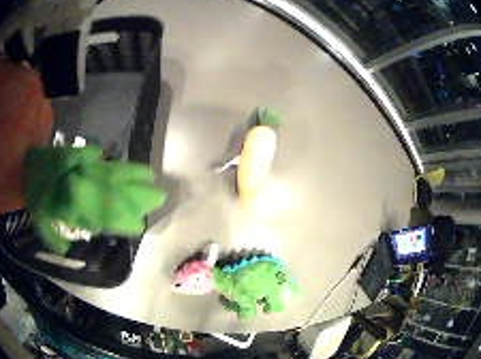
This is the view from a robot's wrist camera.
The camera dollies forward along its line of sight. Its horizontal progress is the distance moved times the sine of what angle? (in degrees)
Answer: 20
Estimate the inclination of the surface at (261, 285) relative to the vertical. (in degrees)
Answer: 73
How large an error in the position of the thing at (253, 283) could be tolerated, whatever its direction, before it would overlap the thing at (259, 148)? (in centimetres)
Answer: 9.1
